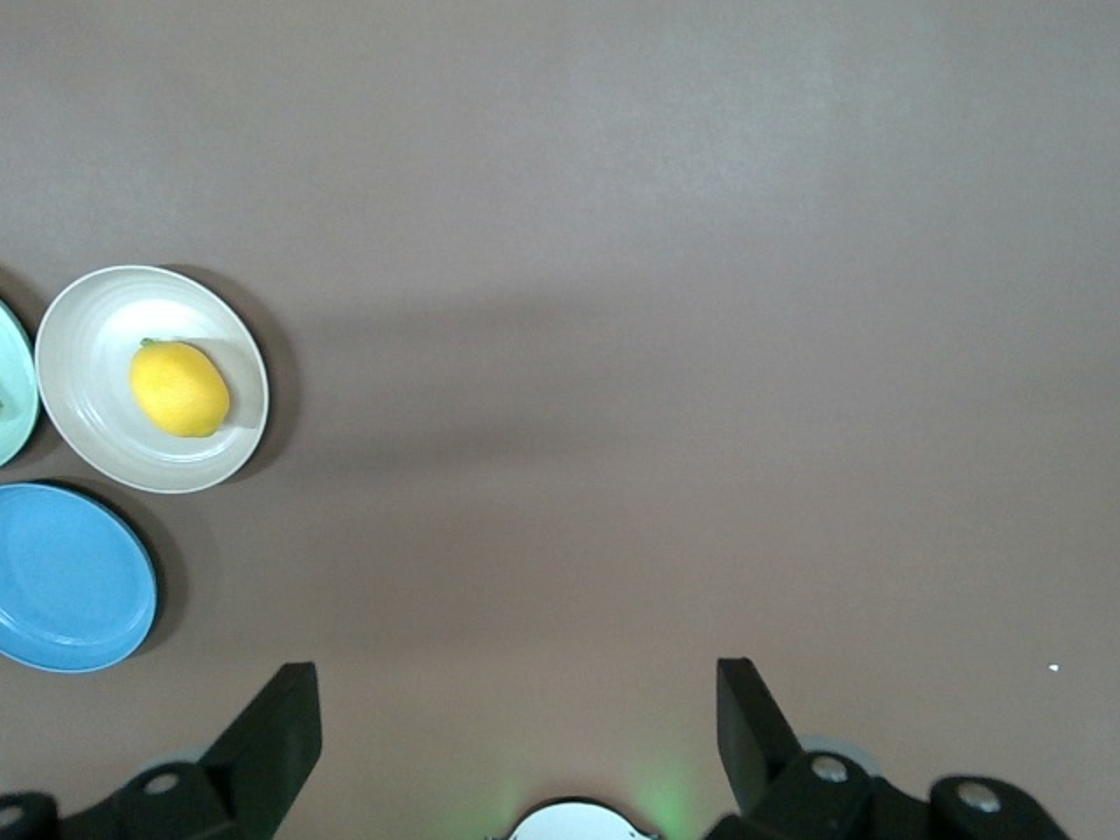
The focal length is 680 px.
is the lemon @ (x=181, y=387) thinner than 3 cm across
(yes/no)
no

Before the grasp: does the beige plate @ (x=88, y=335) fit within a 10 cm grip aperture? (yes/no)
no

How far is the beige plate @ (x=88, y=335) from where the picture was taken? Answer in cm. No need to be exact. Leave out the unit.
57

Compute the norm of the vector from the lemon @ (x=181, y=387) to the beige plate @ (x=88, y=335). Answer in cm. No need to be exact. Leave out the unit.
11

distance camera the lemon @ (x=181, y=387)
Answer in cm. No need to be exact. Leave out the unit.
53

